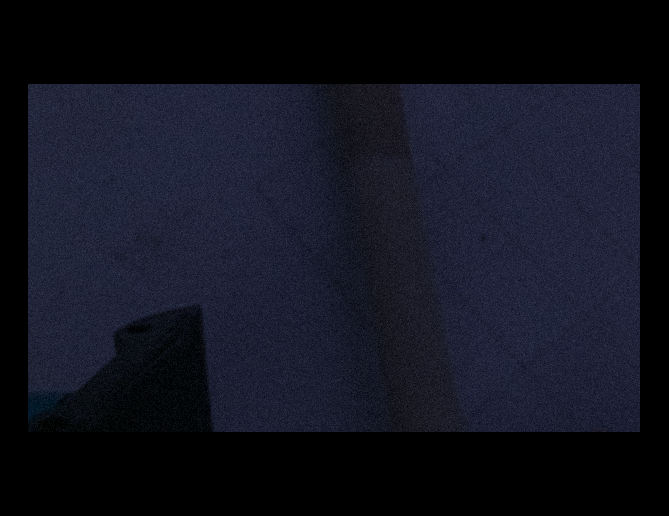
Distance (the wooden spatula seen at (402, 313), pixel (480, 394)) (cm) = 2.4
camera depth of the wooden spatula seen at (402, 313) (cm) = 13.1
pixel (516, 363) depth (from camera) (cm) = 12.7
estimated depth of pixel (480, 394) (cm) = 12.4
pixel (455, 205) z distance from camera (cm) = 14.4
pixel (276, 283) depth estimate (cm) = 13.4
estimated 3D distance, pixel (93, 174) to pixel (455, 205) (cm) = 8.5
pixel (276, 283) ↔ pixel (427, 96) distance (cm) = 6.4
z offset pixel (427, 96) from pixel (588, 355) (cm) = 3.0
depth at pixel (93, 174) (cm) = 14.6
